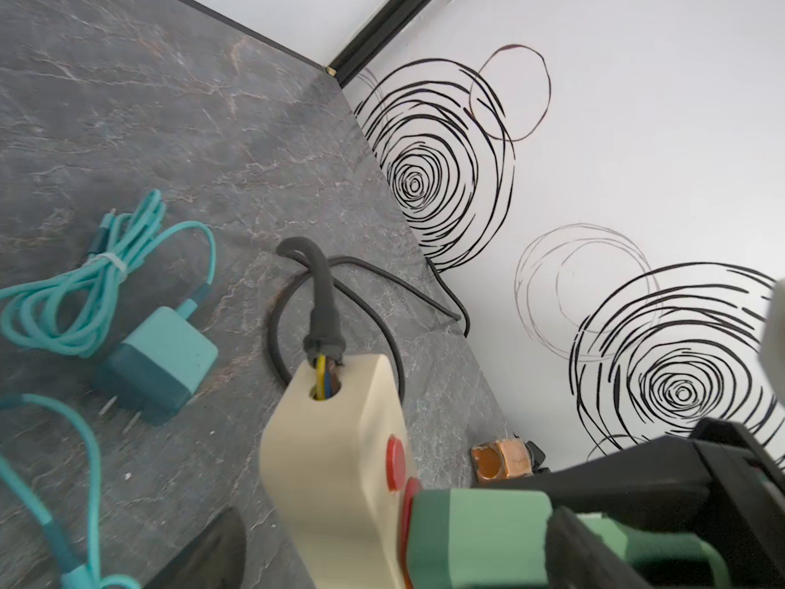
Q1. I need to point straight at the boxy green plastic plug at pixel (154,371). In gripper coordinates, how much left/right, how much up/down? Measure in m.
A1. left: 0.121; down: 0.024

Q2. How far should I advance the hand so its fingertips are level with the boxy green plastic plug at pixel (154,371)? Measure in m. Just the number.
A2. 0.092

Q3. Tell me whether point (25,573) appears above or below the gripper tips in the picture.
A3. below

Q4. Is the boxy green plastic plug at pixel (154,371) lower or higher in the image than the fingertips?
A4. higher

